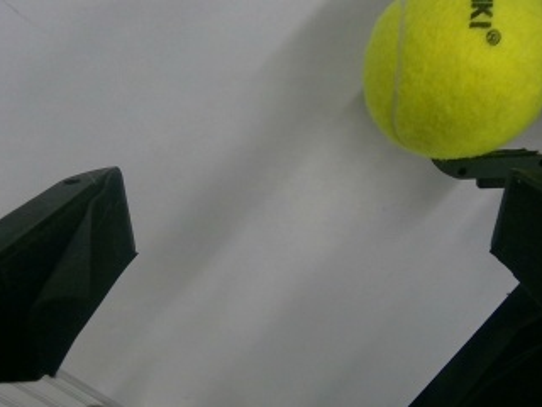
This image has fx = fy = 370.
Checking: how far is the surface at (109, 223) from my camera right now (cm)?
approx. 7.7 cm
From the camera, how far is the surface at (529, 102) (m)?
approx. 0.109 m
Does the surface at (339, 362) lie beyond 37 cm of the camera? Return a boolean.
false
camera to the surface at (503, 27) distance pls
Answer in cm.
approx. 10.2 cm
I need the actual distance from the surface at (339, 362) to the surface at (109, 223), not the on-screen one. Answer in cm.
approx. 17.7 cm
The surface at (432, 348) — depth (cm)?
approx. 21.7 cm
